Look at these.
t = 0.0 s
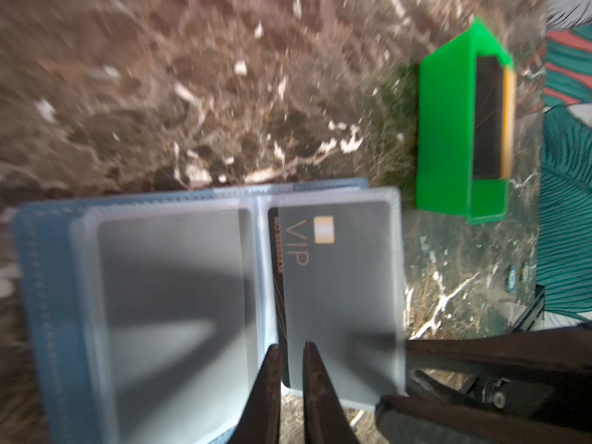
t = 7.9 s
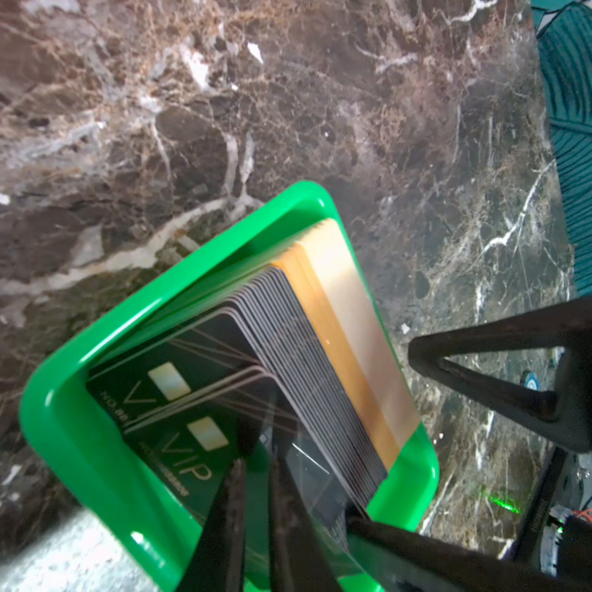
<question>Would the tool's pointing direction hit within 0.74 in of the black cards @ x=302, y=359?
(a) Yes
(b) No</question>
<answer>b</answer>
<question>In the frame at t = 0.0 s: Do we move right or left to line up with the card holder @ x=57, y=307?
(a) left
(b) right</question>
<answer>a</answer>
